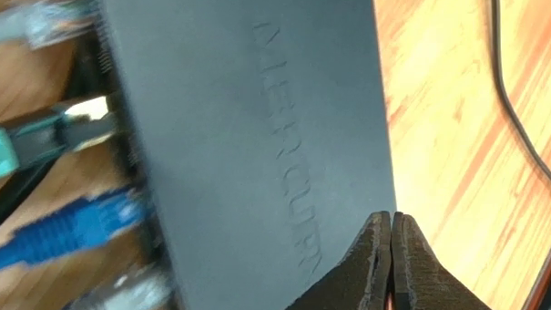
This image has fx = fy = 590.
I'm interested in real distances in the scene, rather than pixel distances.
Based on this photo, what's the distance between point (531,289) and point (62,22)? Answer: Around 34 centimeters
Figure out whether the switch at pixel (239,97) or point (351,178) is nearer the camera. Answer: The switch at pixel (239,97)
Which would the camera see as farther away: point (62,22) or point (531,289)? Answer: Point (531,289)
